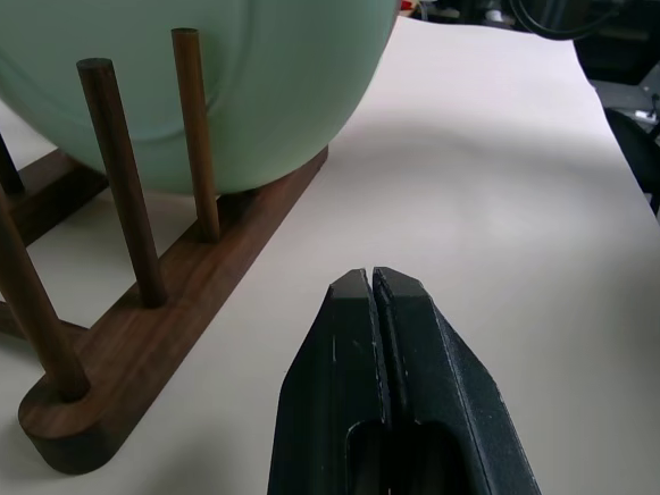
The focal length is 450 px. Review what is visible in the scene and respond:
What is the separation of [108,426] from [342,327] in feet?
0.289

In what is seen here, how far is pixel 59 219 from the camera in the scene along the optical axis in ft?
0.700

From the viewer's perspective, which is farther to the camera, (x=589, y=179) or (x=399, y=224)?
(x=589, y=179)

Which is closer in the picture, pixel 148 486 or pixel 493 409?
pixel 493 409

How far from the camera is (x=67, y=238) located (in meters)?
0.205

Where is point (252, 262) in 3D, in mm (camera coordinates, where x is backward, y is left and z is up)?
(-199, 34, -7)

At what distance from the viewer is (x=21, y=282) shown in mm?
99

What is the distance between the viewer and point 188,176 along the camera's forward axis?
0.584 feet

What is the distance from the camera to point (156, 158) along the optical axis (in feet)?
0.572

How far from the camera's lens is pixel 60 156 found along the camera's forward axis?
0.226 metres

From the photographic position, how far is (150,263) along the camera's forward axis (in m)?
0.143

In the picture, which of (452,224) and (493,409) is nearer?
(493,409)

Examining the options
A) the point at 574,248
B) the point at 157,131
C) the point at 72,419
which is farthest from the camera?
the point at 574,248

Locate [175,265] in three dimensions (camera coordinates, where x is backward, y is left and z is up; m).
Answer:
(-0.168, 0.058, -0.007)

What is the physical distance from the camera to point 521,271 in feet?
0.670

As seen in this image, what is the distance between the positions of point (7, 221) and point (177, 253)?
83 millimetres

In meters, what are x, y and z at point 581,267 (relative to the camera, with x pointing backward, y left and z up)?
(-0.210, -0.118, -0.009)

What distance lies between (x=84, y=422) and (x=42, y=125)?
0.424 feet

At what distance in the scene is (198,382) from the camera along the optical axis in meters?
0.149

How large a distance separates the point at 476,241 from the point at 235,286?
118 mm

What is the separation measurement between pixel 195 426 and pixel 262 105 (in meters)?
0.106

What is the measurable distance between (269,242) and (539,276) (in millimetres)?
124

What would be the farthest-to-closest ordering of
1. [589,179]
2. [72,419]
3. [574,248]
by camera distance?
[589,179]
[574,248]
[72,419]
